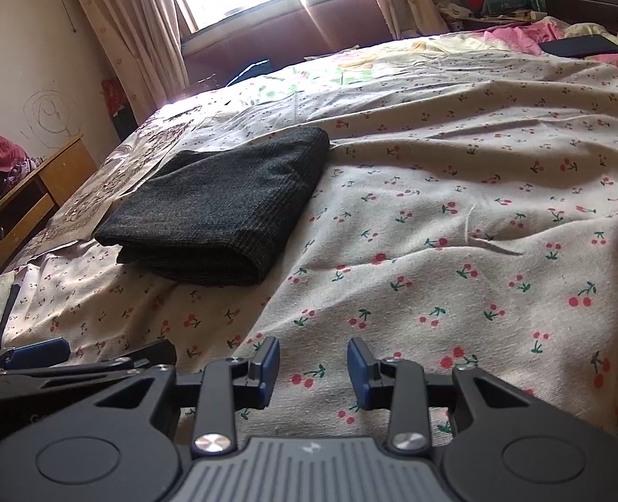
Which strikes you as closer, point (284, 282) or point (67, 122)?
point (284, 282)

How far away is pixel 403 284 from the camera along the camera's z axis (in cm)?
18.8

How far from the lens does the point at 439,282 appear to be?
0.181 metres

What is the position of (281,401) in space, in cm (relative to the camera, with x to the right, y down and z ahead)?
(-1.5, 7.9, 16.1)

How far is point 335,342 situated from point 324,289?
0.041m

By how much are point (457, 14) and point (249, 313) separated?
2079 mm

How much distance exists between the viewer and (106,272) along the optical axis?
0.334 metres

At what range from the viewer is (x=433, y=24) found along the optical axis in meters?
1.586

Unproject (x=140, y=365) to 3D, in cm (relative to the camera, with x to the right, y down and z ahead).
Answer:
(-7.8, 5.2, 13.4)

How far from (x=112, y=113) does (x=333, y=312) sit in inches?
107.20

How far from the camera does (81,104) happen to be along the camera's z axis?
6.085ft

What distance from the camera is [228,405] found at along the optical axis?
6.8 cm

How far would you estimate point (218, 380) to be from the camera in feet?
0.256

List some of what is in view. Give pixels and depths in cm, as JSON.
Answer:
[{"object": "pants", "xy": [221, 216], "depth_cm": 27.2}]

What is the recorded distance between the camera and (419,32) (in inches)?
65.49

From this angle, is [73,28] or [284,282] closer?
[284,282]

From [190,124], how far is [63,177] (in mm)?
935

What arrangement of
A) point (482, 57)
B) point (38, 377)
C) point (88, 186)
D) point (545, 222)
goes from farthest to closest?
1. point (88, 186)
2. point (482, 57)
3. point (545, 222)
4. point (38, 377)
